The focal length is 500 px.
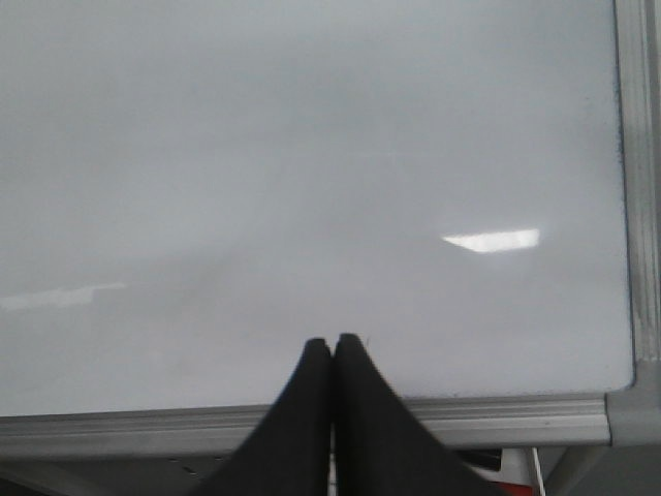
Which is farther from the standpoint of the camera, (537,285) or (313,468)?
(537,285)

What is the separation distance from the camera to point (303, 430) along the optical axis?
0.076 metres

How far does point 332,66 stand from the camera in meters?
0.194

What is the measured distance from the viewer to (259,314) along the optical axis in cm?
20.7

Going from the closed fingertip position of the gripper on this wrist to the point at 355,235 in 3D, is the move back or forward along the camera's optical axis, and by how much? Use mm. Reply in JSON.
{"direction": "forward", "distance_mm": 82}

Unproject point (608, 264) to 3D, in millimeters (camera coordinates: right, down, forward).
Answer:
(100, 10, 186)

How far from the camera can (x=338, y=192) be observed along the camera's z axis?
0.199 m

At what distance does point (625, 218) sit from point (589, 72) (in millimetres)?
54

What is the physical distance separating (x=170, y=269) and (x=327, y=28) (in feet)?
0.376

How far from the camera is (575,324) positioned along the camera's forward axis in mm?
190

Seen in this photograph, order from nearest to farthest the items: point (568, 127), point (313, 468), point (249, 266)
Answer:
point (313, 468)
point (568, 127)
point (249, 266)

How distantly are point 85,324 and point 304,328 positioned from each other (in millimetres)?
96

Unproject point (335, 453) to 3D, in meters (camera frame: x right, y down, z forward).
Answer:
(0.000, 0.040, 0.095)

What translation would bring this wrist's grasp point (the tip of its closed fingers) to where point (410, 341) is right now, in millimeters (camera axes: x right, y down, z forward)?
(29, 9, 82)

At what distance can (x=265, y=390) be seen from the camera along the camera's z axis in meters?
0.208

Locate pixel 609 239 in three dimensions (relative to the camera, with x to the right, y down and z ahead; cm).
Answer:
(10.0, 0.1, 18.6)

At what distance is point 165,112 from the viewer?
8.03 inches

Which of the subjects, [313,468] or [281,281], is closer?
[313,468]

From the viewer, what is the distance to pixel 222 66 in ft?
0.653

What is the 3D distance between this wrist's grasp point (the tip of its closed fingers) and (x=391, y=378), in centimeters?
9.0

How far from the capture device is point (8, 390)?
0.227 meters

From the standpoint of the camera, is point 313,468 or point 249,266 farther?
point 249,266

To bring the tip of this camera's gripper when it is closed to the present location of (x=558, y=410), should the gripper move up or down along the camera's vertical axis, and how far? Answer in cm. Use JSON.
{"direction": "down", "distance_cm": 3.3}

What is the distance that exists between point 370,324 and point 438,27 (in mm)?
116

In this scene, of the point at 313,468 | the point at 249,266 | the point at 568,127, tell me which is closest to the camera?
the point at 313,468

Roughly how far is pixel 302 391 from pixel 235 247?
0.410ft

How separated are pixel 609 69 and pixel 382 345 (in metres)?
0.131
